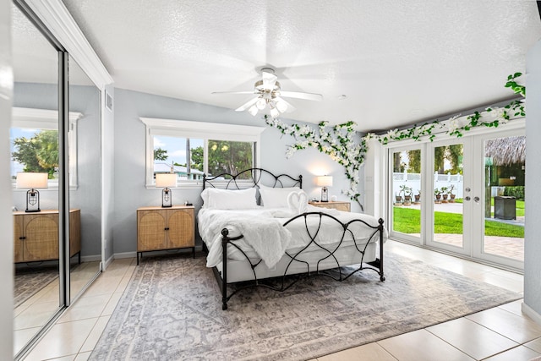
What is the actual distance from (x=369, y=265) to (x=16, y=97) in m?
3.85

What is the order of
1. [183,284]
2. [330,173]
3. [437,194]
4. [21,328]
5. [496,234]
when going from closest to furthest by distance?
[21,328], [183,284], [496,234], [437,194], [330,173]

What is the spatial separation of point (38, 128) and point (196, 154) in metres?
2.69

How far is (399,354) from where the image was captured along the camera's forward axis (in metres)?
1.77

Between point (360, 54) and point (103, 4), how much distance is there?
2310 mm

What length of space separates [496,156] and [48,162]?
5332mm

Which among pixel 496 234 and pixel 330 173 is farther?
pixel 330 173

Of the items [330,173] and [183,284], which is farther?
[330,173]

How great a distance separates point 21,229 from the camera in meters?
1.77

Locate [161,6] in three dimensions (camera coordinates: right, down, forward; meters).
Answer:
(-0.87, -1.38, 2.04)

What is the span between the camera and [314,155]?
5.43 metres

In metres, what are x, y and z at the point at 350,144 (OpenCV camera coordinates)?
(1.77, -0.79, 5.72)

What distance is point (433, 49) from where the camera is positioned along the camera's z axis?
2.41m

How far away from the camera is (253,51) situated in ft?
8.57

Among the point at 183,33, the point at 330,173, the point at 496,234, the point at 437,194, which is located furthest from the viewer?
the point at 330,173

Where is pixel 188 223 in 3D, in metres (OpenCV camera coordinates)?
(-1.25, 0.66, 3.92)

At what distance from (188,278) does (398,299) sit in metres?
2.34

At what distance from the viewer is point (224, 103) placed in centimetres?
446

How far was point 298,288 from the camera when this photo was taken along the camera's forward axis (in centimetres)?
281

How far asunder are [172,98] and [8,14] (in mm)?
3242

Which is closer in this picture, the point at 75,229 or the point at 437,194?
the point at 75,229

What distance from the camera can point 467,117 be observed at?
12.7 feet

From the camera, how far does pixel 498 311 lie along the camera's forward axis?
7.75ft
